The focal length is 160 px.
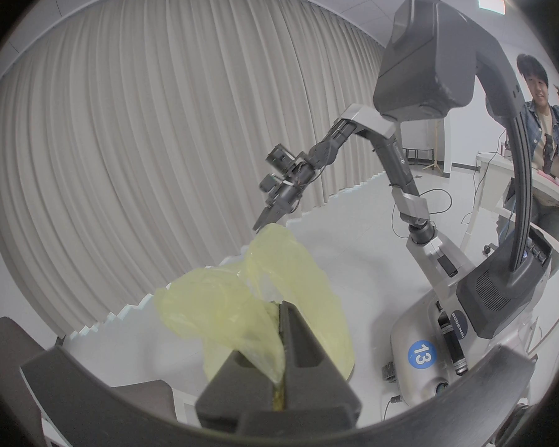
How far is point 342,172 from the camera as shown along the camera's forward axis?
203.3 centimetres

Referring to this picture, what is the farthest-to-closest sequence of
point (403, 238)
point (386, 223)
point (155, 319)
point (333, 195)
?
point (333, 195) > point (386, 223) > point (403, 238) > point (155, 319)

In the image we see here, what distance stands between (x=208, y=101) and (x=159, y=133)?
1.417 ft

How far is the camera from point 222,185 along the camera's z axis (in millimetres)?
1241

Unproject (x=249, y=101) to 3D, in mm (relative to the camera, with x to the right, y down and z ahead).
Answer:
(-245, -1008, 1115)

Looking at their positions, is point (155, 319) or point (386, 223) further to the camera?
point (386, 223)

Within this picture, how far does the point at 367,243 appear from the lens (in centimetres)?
119.4

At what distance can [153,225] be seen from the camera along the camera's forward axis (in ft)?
3.333

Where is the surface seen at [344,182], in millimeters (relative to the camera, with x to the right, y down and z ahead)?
(913, -564, 2133)

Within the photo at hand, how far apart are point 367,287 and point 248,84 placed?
1.727 m

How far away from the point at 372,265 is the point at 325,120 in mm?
1513

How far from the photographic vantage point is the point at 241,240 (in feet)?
4.913

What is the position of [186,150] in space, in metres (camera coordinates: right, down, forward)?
(-0.677, -0.537, 0.998)

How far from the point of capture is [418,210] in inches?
16.11

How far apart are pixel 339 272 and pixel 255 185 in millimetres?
965

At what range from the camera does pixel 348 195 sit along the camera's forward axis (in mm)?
2135

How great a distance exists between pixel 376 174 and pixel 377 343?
2.682 m

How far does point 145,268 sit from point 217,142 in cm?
115.9

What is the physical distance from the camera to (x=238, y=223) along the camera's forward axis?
1410 millimetres

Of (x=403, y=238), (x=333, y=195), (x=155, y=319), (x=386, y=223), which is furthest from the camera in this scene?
(x=333, y=195)

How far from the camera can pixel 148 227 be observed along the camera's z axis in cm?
97.5

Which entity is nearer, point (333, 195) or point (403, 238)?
point (403, 238)

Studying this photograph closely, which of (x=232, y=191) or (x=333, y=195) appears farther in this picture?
(x=333, y=195)
